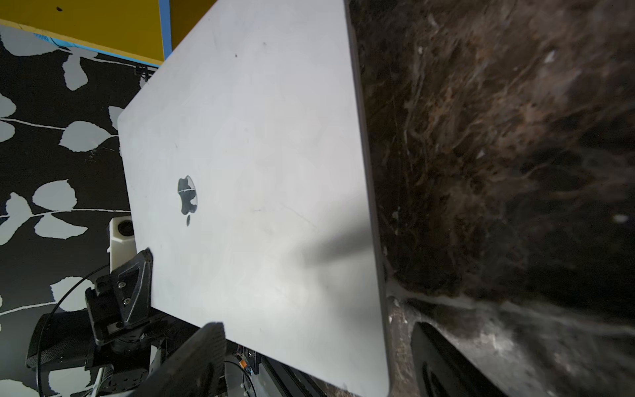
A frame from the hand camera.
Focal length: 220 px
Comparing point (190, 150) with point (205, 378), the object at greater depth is point (190, 150).
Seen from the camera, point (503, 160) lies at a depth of 9.7 cm.
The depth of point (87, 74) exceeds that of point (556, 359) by 55.0 cm.
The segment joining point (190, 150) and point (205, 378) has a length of 13.6 cm.
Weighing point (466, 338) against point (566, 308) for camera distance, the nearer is point (566, 308).
